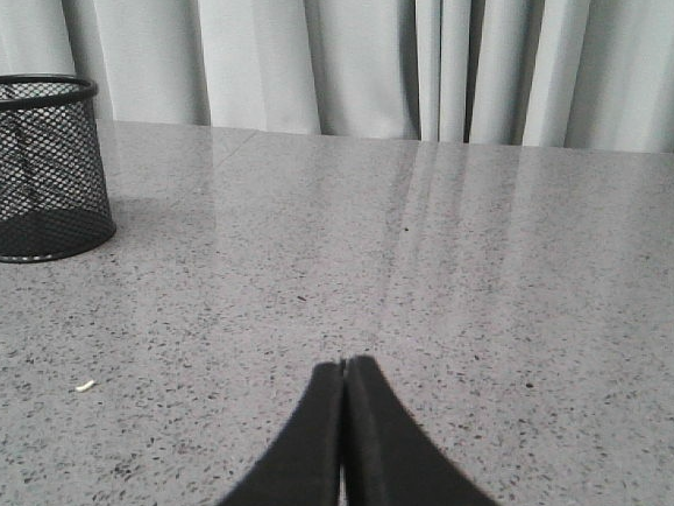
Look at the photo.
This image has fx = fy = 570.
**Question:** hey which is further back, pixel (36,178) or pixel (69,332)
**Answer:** pixel (36,178)

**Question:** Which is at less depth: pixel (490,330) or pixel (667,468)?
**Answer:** pixel (667,468)

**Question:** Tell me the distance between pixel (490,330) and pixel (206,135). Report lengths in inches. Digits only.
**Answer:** 16.8

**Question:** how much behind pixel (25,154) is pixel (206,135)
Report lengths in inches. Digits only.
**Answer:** 11.6

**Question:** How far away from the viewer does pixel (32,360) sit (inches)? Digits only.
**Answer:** 10.3

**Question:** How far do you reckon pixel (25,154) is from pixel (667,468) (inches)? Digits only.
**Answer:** 13.5

